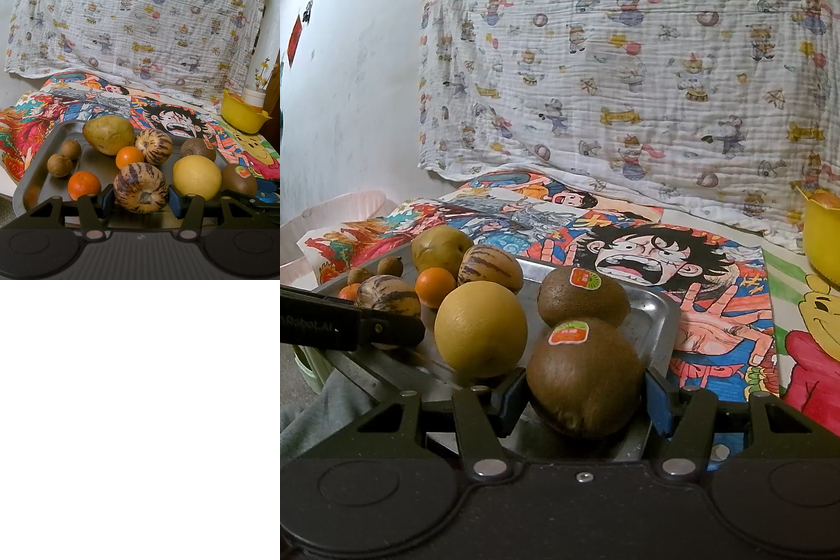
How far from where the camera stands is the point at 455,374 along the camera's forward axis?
187mm

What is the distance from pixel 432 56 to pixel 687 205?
2.389ft

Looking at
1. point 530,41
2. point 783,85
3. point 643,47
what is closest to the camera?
point 783,85

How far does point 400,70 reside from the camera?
0.734 m

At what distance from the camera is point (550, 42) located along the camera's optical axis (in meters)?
0.491

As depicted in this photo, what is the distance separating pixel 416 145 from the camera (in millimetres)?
815

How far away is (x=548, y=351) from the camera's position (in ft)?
0.409

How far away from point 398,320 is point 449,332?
0.102 ft

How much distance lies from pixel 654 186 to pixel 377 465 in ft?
1.786

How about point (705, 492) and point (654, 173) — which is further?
point (654, 173)

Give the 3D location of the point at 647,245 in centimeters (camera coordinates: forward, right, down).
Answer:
(37.5, 10.4, -4.2)

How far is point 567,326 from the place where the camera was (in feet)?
0.433

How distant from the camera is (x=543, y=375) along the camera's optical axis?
0.119m

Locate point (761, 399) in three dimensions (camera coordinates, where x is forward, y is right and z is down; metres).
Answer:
(0.075, 0.057, 0.034)

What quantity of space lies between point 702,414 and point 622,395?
4.5 centimetres

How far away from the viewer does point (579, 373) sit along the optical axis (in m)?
0.115

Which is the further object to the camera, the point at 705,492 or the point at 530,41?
the point at 530,41

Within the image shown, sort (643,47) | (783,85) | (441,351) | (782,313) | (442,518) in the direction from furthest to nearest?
(643,47) > (783,85) > (782,313) > (441,351) > (442,518)

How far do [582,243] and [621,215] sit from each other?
0.446 feet

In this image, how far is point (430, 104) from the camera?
706mm

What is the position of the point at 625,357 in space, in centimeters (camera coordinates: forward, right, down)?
(12.2, 2.5, 3.0)

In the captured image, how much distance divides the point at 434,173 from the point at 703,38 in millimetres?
736
